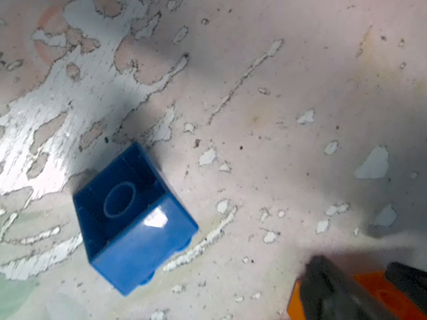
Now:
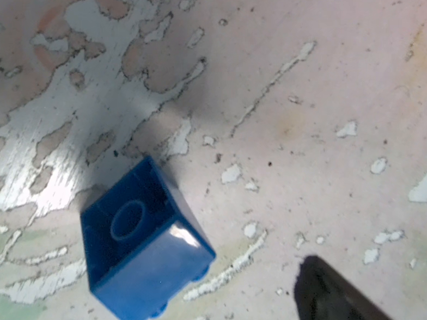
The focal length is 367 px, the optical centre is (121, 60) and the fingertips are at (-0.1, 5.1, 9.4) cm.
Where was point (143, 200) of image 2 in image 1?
[133, 181]
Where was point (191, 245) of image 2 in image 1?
[179, 219]
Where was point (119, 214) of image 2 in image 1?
[111, 195]
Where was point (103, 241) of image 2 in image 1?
[95, 219]
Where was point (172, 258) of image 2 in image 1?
[162, 231]
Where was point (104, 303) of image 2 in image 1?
[101, 273]
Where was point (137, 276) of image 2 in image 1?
[131, 247]
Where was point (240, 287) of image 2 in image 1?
[212, 258]
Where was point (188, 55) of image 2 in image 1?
[173, 50]
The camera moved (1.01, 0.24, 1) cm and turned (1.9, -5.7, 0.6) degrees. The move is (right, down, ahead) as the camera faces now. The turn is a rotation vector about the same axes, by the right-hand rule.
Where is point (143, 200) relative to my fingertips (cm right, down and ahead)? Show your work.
Match in image 1: (133, 181)
Lens distortion: small
Without the rotation = (133, 181) rotated by (-1.9, 5.7, -0.6) degrees = (172, 195)
Parallax in x = 172 - 143 = 29 px
Pixels from centre = 172 - 121 = 51 px
Depth = (focal length · move right - pixels from centre · move ahead) / parallax = (367 · 1.01 - 51 · 1) / 29 = (370.67 - 51) / 29 = 319.67 / 29 = 11.0 cm
Right of the camera ≈ 0.7 cm
Down from the camera ≈ 3.9 cm
From the fingertips = (right, down, depth) - fingertips = (0.7, 3.9, 11.0) - (-0.1, 5.1, 9.4) = (0.8, -1.2, 1.6) cm
Between the fingers? no
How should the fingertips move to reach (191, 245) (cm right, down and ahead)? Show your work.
Match in image 1: (179, 219)
Lens distortion: small
Without the rotation = (179, 219) rotated by (-1.9, 5.7, -0.6) degrees = (220, 236)
Parallax in x = 220 - 191 = 29 px
Pixels from centre = 220 - 121 = 99 px
Depth = (focal length · move right - pixels from centre · move ahead) / parallax = (367 · 1.01 - 99 · 1) / 29 = (370.67 - 99) / 29 = 271.67 / 29 = 9.4 cm
Right of the camera ≈ 1.8 cm
Down from the camera ≈ 4.4 cm
From the fingertips = (right, down, depth) - fingertips = (1.8, 4.4, 9.4) - (-0.1, 5.1, 9.4) = (1.9, -0.7, 0.0) cm
Between the fingers? yes
